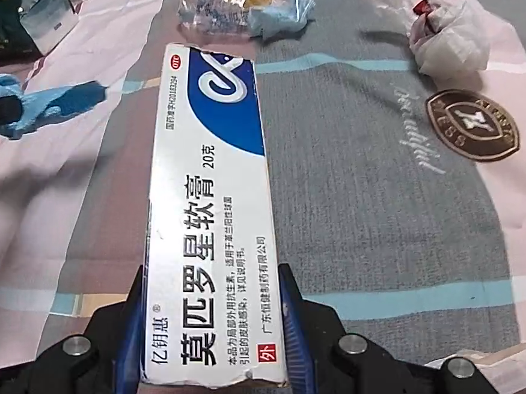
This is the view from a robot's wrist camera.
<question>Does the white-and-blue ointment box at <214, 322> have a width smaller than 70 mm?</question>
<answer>Yes</answer>
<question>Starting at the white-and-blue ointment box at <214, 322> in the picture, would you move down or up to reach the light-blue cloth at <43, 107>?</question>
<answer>Up</answer>
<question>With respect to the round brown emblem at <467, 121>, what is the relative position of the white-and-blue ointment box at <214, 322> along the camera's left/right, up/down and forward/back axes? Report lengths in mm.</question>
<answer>Left by 189 mm; down by 83 mm; back by 135 mm</answer>
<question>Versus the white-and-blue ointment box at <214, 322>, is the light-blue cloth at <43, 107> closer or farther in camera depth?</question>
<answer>Farther</answer>
